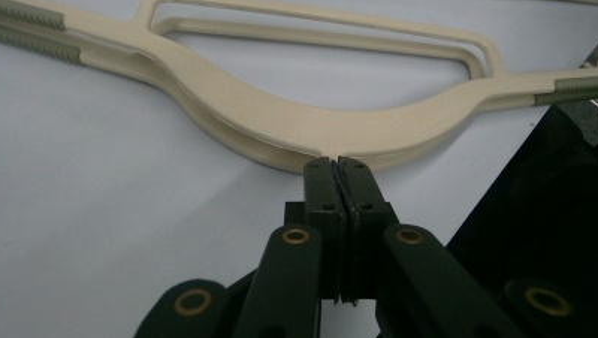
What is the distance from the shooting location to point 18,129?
0.396ft

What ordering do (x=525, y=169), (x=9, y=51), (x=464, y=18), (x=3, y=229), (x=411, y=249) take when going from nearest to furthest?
(x=411, y=249), (x=3, y=229), (x=9, y=51), (x=464, y=18), (x=525, y=169)

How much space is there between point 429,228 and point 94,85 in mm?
145

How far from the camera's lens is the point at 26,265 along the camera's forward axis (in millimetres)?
105

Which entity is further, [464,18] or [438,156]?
[464,18]

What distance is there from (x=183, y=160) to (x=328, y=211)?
72mm

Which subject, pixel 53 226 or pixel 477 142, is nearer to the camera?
pixel 53 226

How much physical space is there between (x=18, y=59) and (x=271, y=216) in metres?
0.121

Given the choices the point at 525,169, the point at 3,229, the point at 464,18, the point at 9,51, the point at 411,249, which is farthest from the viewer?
the point at 525,169

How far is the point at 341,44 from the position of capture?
0.495 feet

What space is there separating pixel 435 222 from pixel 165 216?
10.2cm

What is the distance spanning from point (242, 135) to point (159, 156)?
3.5cm

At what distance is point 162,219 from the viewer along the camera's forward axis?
0.379 feet

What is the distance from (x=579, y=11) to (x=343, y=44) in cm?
14.4

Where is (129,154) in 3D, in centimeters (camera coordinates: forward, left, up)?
(12.2, 6.4, 0.5)

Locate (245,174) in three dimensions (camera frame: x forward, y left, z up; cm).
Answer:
(12.5, 2.0, -0.2)

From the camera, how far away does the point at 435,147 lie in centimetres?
13.8

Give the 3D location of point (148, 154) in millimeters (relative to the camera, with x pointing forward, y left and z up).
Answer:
(123, 57, 5)

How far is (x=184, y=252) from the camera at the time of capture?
0.112 metres

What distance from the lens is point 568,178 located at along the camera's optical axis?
246mm

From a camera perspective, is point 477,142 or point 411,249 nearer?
point 411,249

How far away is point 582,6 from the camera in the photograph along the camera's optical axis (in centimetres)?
18.1

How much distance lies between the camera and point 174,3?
0.492ft
